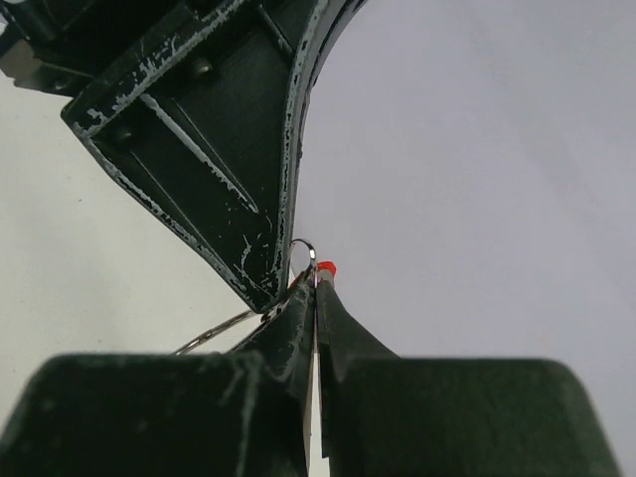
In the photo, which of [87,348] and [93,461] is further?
[87,348]

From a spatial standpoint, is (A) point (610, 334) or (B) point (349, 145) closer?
(A) point (610, 334)

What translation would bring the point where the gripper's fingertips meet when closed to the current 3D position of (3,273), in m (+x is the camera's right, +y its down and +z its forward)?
(-0.328, 0.016, 0.249)

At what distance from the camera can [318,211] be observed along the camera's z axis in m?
0.854

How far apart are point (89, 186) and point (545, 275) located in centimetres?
71.7

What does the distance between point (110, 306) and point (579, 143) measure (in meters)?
0.743

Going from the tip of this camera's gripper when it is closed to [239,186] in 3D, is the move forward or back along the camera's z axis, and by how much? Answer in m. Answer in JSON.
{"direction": "back", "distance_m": 0.023}

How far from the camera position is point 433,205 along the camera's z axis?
0.735 meters

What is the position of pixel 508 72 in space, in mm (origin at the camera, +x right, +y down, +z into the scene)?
(338, -303, 686)

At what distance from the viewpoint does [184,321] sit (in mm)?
554

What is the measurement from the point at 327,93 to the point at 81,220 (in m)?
0.573

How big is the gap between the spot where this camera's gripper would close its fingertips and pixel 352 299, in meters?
0.666

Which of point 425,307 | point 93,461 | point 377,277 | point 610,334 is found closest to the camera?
point 93,461

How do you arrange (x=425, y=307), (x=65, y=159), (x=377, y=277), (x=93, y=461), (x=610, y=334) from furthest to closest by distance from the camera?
(x=377, y=277) > (x=425, y=307) > (x=610, y=334) > (x=65, y=159) > (x=93, y=461)

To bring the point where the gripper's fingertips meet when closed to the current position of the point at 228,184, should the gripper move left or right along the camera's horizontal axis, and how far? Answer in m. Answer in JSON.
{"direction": "left", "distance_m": 0.028}

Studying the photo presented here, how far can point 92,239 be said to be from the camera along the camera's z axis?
0.500 meters

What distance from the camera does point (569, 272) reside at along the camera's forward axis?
2.046 ft

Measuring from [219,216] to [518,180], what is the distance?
2.185 feet

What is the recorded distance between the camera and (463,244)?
0.705 meters

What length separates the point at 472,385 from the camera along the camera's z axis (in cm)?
3.3

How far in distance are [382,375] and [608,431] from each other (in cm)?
76.1

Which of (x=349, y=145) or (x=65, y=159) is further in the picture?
(x=349, y=145)

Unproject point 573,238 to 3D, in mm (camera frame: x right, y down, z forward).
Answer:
(415, -4, 625)

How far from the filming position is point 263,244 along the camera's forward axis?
0.133m

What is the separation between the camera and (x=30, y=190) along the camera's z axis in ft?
1.523

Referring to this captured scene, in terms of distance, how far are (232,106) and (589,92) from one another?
721 millimetres

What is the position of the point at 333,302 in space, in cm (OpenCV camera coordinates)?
(0.4, 1.8, 11.5)
